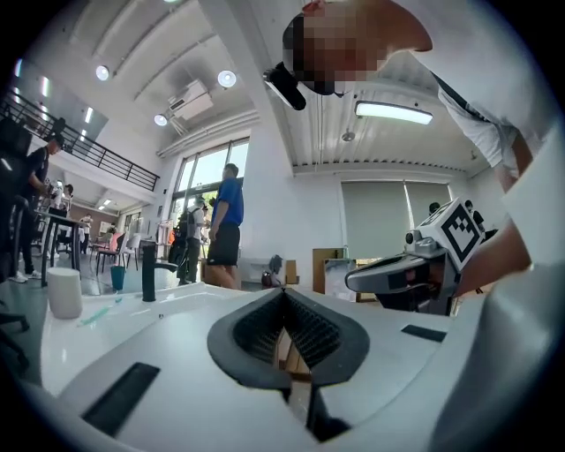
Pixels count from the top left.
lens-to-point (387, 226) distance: 2.7 meters
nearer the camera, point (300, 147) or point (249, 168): point (300, 147)
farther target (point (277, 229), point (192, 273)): point (277, 229)
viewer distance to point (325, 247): 2.8 meters
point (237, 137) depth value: 4.4 meters
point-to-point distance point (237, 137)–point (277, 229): 4.0 meters
